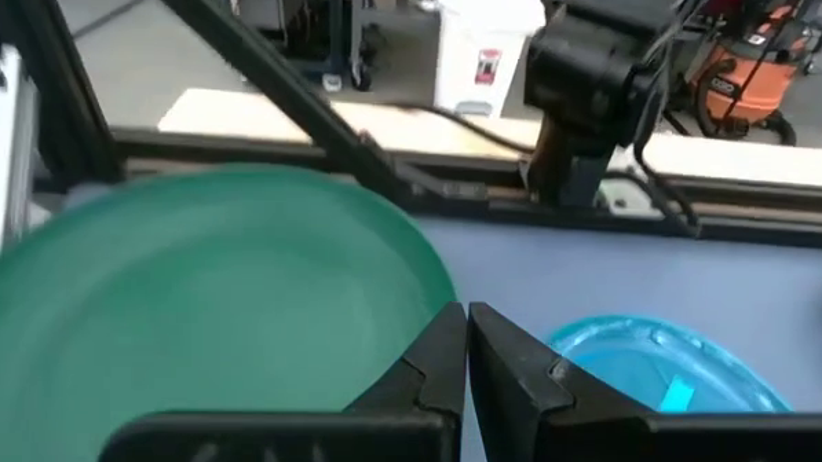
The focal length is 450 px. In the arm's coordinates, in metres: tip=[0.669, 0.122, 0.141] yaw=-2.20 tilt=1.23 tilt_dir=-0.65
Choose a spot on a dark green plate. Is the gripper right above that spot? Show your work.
Dark green plate: pixel (214, 310)
Going straight down, the gripper lands: below the image
Gap right in the image ≈ -0.130 m
Gap up in the image ≈ 0.111 m
Image right, in the arm's axes = (cos(yaw), sin(yaw)) = (cos(-2.20), sin(-2.20)) = (-0.589, -0.808)
Image up, in the arm's axes = (-sin(yaw), cos(yaw)) = (0.808, -0.589)
Move = gap right * image right + gap up * image up = -0.130 * (-0.589, -0.808) + 0.111 * (0.808, -0.589) = (0.166, 0.040) m
New position = tip + move = (0.669, 0.122) + (0.166, 0.040) = (0.835, 0.162) m
Length of the move = sqrt(0.166^2 + 0.040^2) = 0.171 m
Lined up (within 0.02 m)? 0.171 >= 0.02, so no
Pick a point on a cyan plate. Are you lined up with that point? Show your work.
Cyan plate: pixel (668, 371)
Going straight down, the gripper lands: below the image
Gap right in the image ≈ 0.145 m
Gap up in the image ≈ 0.082 m
Image right, in the arm's axes = (cos(yaw), sin(yaw)) = (cos(-2.20), sin(-2.20)) = (-0.589, -0.808)
Image up, in the arm's axes = (-sin(yaw), cos(yaw)) = (0.808, -0.589)
Move = gap right * image right + gap up * image up = 0.145 * (-0.589, -0.808) + 0.082 * (0.808, -0.589) = (-0.019, -0.165) m
New position = tip + move = (0.669, 0.122) + (-0.019, -0.165) = (0.650, -0.043) m
Length of the move = sqrt((-0.019)^2 + (-0.165)^2) = 0.166 m
Lined up (within 0.02 m)? 0.166 >= 0.02, so no
